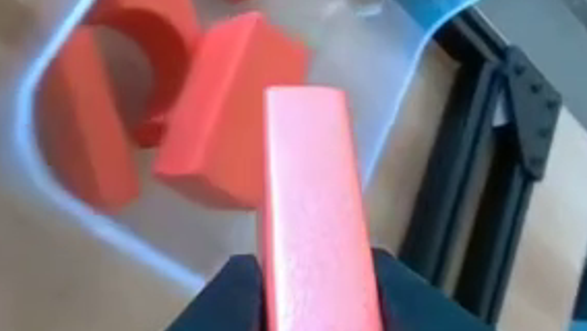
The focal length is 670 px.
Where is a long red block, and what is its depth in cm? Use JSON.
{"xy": [317, 280], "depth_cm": 8.9}
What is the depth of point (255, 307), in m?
0.085
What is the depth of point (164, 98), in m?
0.251
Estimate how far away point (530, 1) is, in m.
2.083
